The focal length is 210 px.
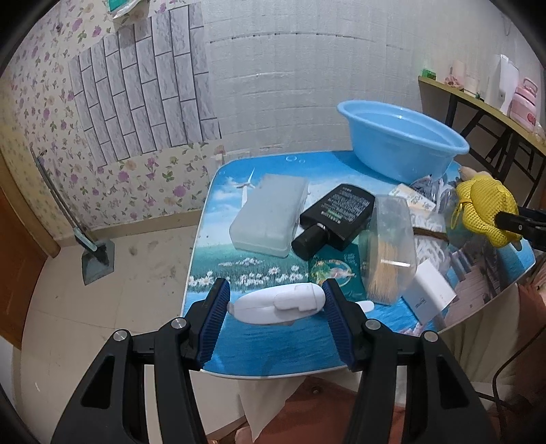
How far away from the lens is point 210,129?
729 mm

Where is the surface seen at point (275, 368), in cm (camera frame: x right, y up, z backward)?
(0.1, -10.6, -13.4)

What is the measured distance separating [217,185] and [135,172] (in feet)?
2.474

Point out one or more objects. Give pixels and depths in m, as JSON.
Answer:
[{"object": "white carton", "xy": [430, 294], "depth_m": 0.125}, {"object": "frosted box", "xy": [270, 215], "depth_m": 0.213}, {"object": "white oval plastic gadget", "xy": [276, 304], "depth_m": 0.099}, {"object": "black bottle", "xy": [334, 219], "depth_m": 0.210}]

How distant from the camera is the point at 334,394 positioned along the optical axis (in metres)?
0.126

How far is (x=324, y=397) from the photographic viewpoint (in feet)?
0.415

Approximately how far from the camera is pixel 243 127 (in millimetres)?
744

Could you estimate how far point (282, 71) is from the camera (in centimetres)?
59.8

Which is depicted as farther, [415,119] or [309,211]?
[415,119]

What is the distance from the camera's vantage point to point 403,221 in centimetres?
15.0

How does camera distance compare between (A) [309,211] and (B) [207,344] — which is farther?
(A) [309,211]

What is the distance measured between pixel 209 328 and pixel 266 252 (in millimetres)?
134

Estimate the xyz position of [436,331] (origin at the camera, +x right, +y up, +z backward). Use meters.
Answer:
(0.147, -0.094, -0.130)

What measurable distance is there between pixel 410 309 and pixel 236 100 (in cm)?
79.2

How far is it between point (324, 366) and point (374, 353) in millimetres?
96

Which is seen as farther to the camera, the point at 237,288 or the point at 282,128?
the point at 282,128

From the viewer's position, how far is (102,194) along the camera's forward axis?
0.829 m

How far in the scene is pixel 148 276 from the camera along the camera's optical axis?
0.841 metres
